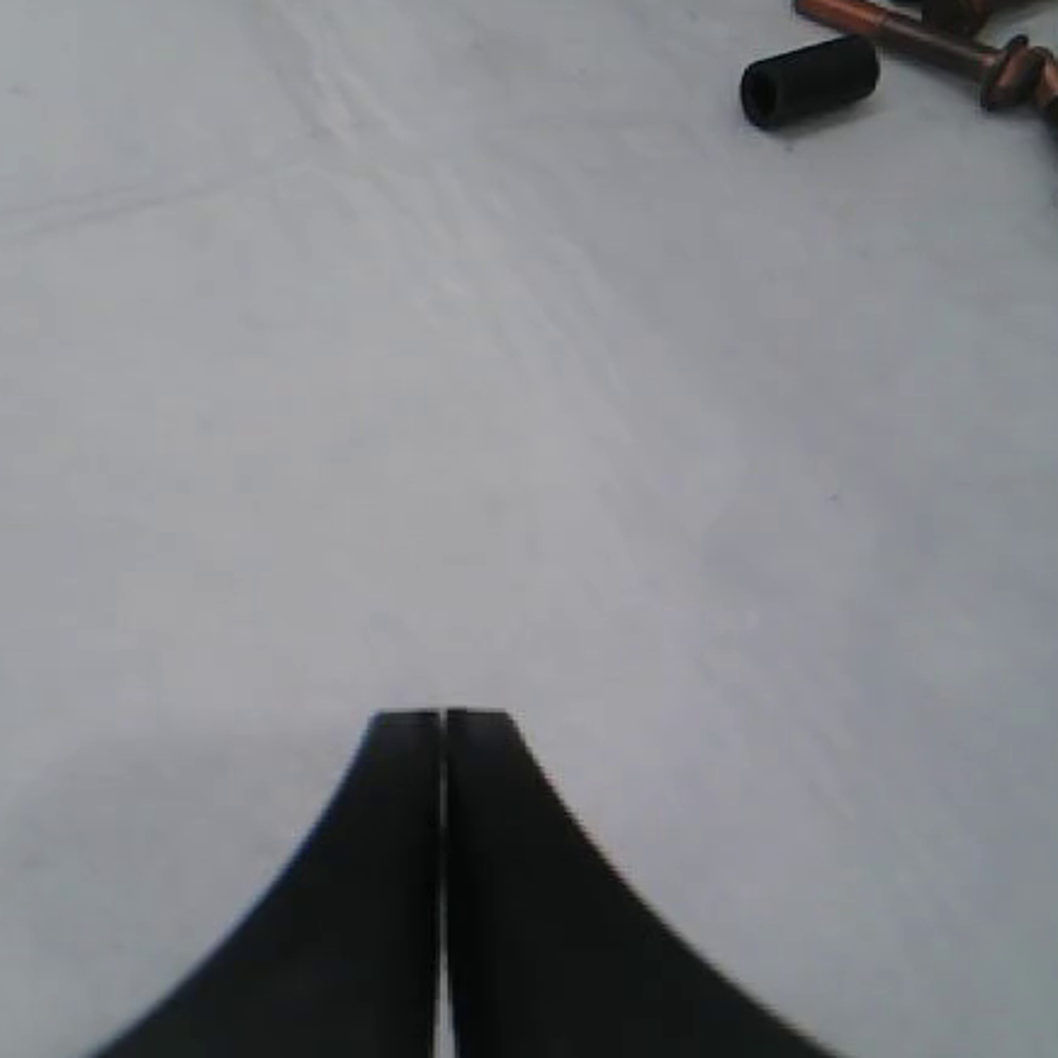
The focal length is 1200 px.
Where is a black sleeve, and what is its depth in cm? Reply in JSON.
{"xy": [808, 81], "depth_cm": 33.0}
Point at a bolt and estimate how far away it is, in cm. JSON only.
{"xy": [918, 44], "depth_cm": 35.6}
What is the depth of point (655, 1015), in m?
0.068
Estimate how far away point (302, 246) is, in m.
0.295
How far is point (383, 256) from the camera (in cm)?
29.5
